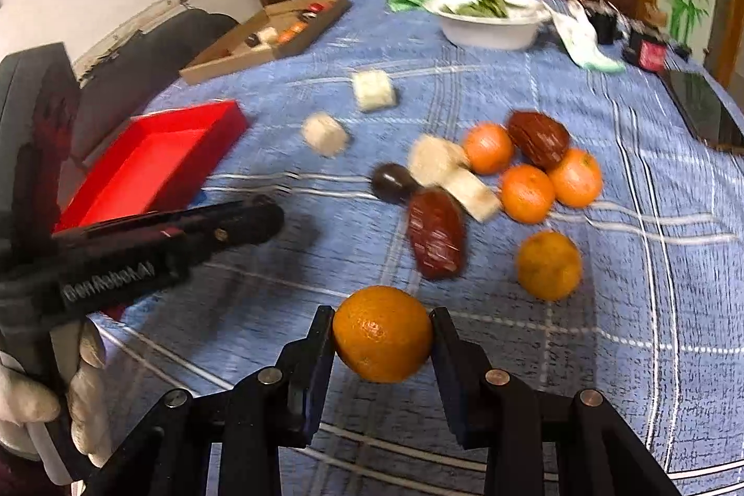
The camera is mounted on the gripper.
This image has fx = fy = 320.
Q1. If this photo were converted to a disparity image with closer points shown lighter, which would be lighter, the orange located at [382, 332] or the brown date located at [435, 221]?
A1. The orange.

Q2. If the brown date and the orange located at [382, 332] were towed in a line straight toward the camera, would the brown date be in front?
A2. No.

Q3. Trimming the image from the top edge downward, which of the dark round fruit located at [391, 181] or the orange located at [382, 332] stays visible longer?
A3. The orange.

